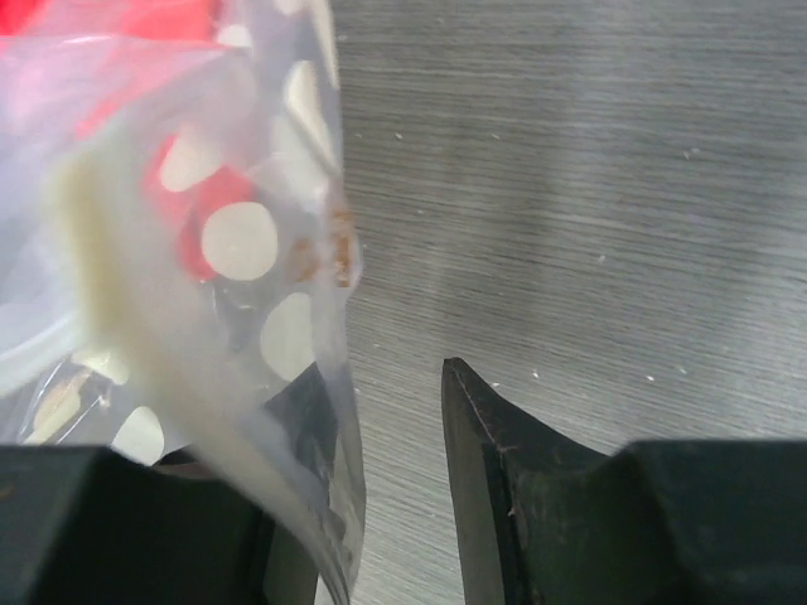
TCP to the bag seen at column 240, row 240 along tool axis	110mm
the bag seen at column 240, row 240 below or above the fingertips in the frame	above
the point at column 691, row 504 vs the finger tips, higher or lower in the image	lower
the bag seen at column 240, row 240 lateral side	left
